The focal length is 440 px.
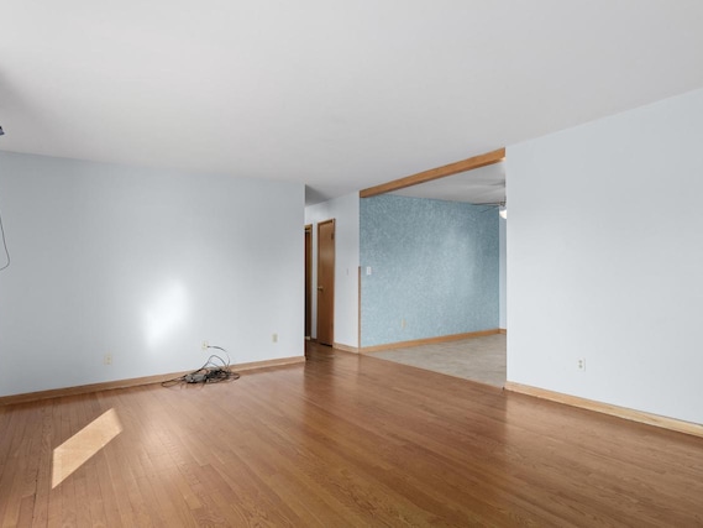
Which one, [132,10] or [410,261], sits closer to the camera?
[132,10]

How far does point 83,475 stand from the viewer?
110 inches

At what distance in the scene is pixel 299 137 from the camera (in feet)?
14.0

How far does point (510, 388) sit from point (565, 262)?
143 cm

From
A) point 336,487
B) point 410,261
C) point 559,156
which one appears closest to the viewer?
point 336,487

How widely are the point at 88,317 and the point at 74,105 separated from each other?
2.49 m

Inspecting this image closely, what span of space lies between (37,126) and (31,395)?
106 inches

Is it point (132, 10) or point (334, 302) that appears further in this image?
point (334, 302)

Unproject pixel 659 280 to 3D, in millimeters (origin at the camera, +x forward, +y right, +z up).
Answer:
(3370, 2415, -126)

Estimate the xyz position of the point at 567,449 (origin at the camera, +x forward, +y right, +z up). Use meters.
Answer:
(2.99, 1.49, -1.28)

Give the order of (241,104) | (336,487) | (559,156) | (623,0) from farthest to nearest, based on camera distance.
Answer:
(559,156) → (241,104) → (336,487) → (623,0)

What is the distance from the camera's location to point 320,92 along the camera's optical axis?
3185 mm

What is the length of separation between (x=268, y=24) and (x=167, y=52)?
710mm

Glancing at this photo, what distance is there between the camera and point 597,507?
223 centimetres

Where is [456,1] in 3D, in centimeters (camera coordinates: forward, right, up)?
(211, 51, 127)

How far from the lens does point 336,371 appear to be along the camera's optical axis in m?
5.64

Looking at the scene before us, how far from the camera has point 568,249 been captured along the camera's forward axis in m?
3.99

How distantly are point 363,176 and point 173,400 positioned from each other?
3525mm

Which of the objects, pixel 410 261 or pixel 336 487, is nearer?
pixel 336 487

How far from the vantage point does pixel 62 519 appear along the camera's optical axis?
2.28 meters

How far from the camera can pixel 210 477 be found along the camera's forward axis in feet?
8.82

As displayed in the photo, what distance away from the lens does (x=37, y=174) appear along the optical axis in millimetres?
4788

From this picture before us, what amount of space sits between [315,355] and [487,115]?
446 cm
